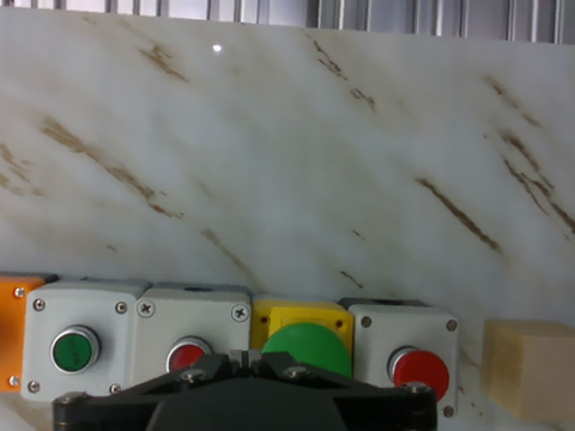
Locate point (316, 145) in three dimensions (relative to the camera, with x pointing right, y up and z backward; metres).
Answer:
(0.023, 0.056, -0.433)

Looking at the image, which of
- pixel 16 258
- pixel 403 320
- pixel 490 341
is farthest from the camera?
pixel 490 341

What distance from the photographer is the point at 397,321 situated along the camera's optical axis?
37.0cm

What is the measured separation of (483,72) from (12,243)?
1.300 feet

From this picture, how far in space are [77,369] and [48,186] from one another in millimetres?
153

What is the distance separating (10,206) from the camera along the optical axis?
0.41 m

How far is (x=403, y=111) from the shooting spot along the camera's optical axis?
44.1cm

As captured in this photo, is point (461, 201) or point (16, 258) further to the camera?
point (461, 201)

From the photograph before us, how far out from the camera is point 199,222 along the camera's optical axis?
423mm

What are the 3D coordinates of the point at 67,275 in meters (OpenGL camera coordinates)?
(-0.170, -0.047, -0.411)

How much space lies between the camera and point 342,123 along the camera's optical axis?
436 millimetres

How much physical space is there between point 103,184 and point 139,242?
0.173ft

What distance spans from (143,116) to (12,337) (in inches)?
7.29

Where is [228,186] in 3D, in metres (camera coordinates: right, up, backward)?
(-0.047, 0.023, -0.426)

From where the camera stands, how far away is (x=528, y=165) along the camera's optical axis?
452 mm

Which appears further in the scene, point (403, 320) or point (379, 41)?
point (379, 41)

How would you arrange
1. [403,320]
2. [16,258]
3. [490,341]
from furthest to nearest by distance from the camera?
[490,341] → [16,258] → [403,320]

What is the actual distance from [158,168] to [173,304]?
125mm

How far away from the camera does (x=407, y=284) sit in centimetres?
44.1

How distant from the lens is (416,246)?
0.44 meters

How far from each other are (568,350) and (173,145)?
0.32 m

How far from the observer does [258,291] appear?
16.84 inches
